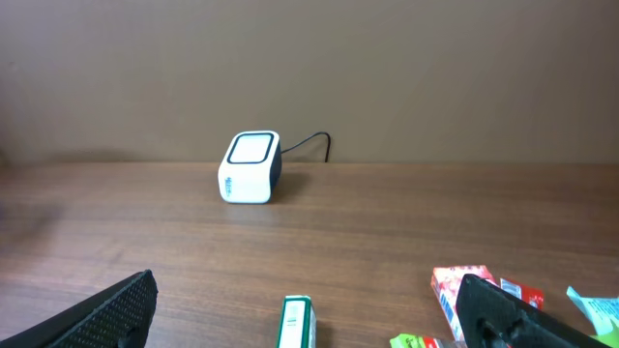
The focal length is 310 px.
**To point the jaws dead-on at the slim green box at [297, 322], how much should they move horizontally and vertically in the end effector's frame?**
0.8 cm left; 15.4 cm down.

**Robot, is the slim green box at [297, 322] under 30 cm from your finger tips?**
Yes.

